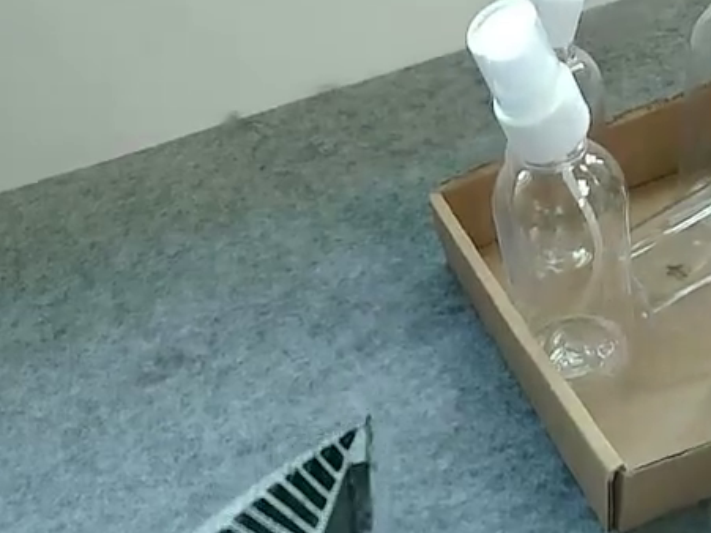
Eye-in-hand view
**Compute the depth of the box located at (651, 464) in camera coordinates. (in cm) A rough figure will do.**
20 cm

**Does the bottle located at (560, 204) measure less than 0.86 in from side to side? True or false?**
false

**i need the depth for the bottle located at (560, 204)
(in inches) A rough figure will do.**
8 in

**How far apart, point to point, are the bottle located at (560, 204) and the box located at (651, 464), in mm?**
79 mm

